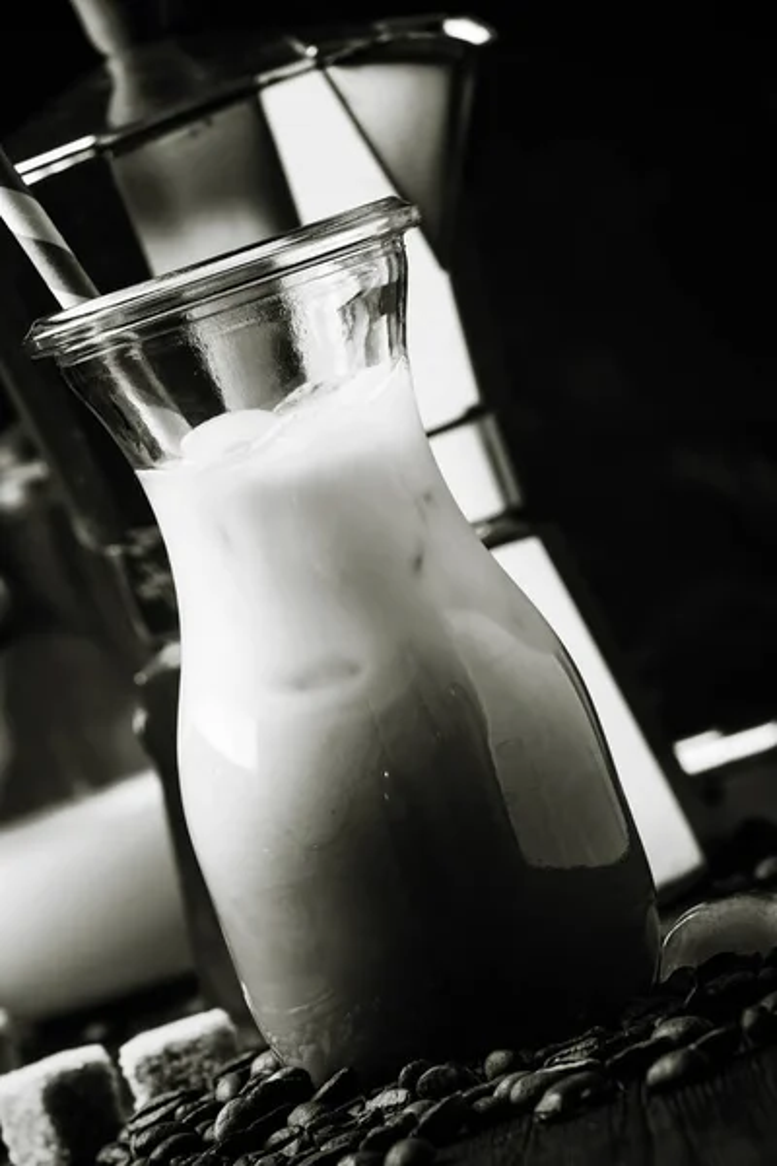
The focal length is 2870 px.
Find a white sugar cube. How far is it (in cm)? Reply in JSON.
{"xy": [177, 1054], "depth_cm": 51.5}
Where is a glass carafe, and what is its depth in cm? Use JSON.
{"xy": [362, 673], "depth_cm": 45.3}
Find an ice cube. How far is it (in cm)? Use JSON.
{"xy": [228, 434], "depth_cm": 45.7}
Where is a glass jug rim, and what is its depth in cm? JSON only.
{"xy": [218, 276], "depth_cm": 44.7}
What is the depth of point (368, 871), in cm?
45.2
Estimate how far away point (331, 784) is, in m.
0.452
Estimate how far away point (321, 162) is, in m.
0.552
